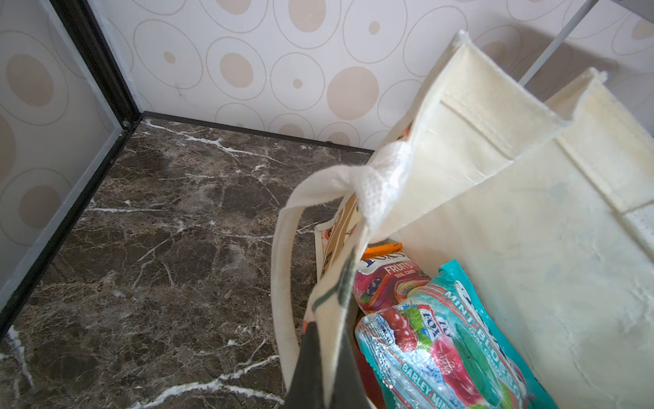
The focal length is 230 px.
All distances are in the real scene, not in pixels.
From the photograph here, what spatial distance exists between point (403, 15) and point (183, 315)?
516mm

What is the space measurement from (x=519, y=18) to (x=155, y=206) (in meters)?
0.644

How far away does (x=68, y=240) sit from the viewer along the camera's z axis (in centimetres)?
29.9

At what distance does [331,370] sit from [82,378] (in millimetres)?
332

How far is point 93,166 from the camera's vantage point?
1.335ft

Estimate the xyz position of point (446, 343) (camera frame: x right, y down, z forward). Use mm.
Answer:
(94, 99, 175)

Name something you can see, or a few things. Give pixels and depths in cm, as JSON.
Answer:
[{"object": "cloth", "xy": [339, 318], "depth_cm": 6.9}]

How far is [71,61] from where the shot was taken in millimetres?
352

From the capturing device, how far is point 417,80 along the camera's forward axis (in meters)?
0.446

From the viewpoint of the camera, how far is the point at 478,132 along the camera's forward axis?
13.5cm

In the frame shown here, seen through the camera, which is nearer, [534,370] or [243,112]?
[534,370]

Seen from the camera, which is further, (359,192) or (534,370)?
(534,370)

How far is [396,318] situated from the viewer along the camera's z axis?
0.178 m

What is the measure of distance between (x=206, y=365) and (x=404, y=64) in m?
0.527

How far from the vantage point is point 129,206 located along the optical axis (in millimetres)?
340

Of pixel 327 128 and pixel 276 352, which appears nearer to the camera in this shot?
pixel 276 352

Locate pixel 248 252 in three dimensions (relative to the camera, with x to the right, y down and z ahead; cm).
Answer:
(-11.3, 6.6, 34.3)

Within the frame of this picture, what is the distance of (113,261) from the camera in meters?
0.298
